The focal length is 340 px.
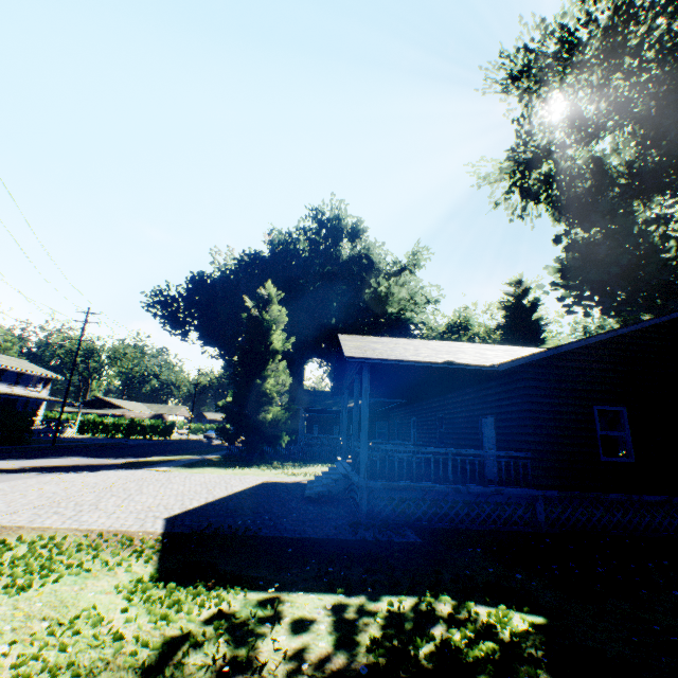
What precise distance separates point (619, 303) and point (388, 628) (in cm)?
1658

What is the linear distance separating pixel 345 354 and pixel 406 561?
5272mm

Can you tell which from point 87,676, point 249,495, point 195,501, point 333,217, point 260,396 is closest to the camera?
point 87,676

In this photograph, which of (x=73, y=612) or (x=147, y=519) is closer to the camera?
(x=73, y=612)

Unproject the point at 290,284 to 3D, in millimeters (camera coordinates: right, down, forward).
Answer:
(-6136, -6945, 43156)

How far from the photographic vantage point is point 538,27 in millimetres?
17875

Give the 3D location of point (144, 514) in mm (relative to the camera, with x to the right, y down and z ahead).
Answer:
(-5139, 4634, 8961)

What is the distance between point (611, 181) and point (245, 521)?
21.2 meters

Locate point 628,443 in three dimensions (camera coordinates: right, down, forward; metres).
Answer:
(8.69, 3.13, 10.17)

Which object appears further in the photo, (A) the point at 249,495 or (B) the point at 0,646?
(A) the point at 249,495

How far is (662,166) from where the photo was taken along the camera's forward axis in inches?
576

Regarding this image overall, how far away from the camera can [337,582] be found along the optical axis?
5551 mm

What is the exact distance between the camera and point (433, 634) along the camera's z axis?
4.11 metres

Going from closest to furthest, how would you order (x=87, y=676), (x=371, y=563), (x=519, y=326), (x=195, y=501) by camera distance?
(x=87, y=676), (x=371, y=563), (x=195, y=501), (x=519, y=326)

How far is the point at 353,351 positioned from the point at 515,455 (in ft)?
18.5

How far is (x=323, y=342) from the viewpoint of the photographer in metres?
46.8

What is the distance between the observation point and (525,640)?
4180 millimetres

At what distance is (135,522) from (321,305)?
37022 mm

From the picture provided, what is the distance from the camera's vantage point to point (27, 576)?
197 inches

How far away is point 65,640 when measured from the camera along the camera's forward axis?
3.91 meters

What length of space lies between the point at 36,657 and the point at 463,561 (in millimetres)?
6613

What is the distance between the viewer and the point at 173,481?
14.3 m

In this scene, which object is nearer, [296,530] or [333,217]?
[296,530]
